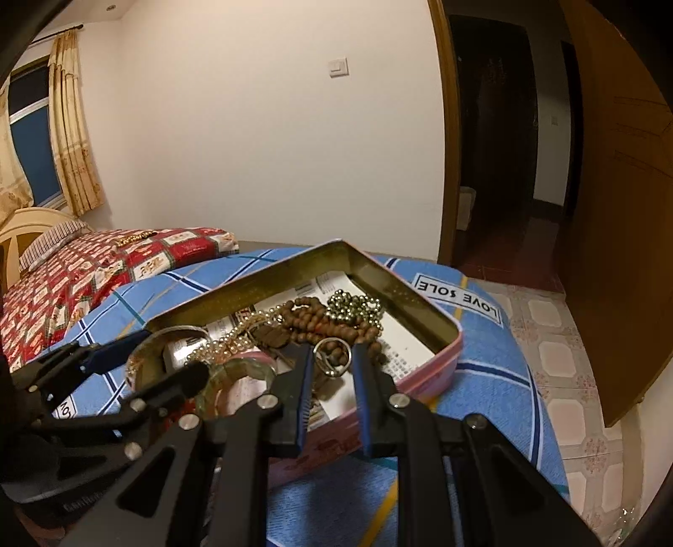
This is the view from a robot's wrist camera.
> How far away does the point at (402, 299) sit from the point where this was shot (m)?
Its depth is about 0.182 metres.
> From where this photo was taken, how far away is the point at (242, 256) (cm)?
I'd say 33.3 centimetres.
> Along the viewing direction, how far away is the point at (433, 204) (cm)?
I'd say 108.4 centimetres.
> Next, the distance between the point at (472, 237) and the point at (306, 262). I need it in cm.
Around 179.0 centimetres, point to point.
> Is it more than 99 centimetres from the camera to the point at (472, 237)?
Yes.
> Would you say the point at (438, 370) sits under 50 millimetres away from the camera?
No.
